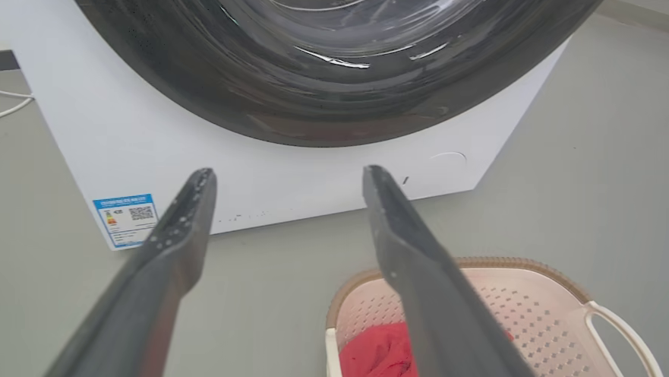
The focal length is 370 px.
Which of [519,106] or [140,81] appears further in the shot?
[519,106]

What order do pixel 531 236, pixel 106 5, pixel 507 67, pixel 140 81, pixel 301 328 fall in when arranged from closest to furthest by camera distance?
pixel 106 5, pixel 140 81, pixel 507 67, pixel 301 328, pixel 531 236

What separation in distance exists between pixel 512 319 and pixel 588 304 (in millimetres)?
104

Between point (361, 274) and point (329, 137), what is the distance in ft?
0.50

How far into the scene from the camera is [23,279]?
1.690 ft

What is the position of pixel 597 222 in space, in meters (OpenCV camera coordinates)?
(0.484, 0.061, 0.728)

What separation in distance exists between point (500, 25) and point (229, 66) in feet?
0.91

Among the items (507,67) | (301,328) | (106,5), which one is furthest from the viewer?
(301,328)

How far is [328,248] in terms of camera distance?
618 mm

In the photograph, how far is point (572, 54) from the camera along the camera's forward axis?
3.739 feet

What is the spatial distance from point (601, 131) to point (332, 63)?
0.83 m

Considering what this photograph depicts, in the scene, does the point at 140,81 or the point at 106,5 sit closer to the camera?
the point at 106,5

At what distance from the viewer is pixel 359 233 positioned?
0.65 m

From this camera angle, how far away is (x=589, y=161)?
2.752 ft

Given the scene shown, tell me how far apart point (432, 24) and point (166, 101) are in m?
0.28

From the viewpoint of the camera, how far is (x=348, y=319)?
44.8cm

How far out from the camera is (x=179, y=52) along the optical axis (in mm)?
293

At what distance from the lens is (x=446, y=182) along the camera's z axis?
0.66 meters

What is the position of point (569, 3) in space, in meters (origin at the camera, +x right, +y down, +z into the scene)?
(0.230, -0.181, 0.364)

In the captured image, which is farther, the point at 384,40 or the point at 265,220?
the point at 265,220

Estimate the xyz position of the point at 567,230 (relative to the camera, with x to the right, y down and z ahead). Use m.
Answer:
(0.413, 0.074, 0.705)

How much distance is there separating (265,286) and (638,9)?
165.0cm

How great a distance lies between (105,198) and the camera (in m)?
0.44
